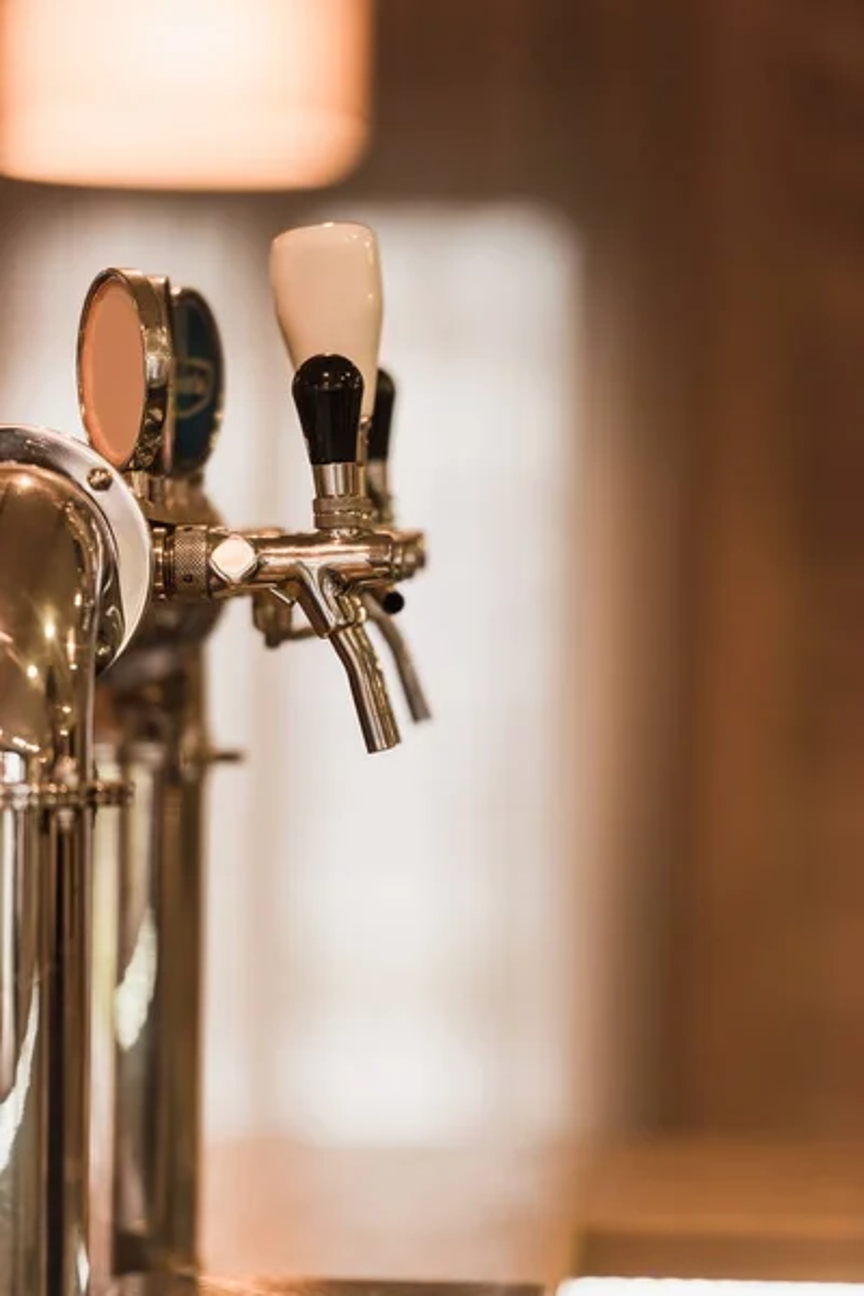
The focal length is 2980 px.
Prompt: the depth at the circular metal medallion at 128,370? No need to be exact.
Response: Looks like 1.38 m.

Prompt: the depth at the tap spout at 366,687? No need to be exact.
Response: Looks like 1.31 m.

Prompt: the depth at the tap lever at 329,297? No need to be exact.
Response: Looks like 1.32 m.

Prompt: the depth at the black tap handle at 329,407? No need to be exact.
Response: Looks like 1.30 m.

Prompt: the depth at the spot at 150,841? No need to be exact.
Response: Looks like 1.58 m.

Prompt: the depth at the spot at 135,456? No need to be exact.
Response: Looks like 1.35 m.

